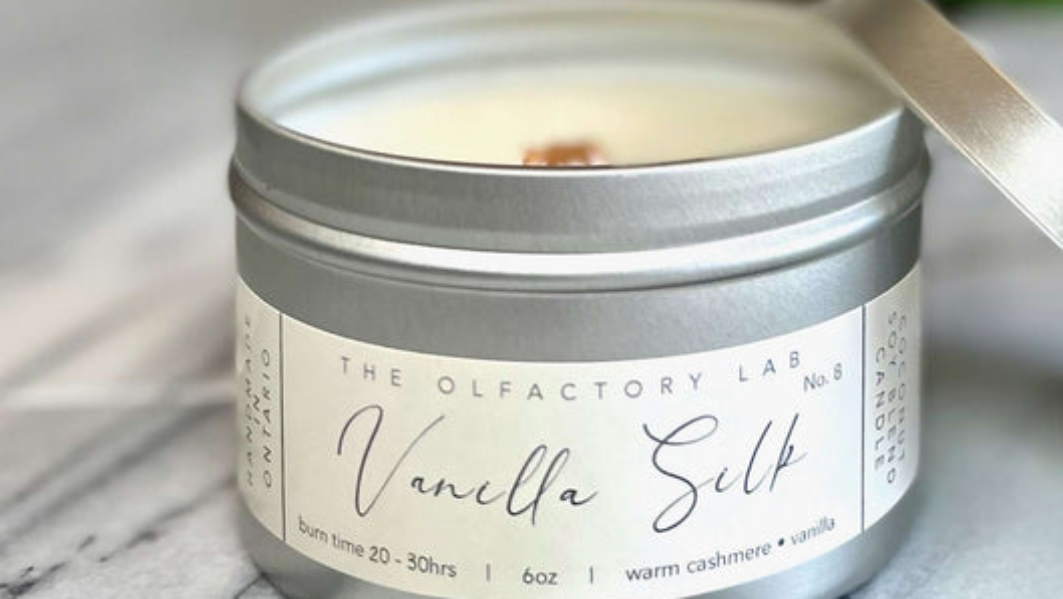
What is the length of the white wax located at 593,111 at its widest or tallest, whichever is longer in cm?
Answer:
7.8 cm.
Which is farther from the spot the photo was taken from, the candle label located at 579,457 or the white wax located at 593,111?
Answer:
The white wax.
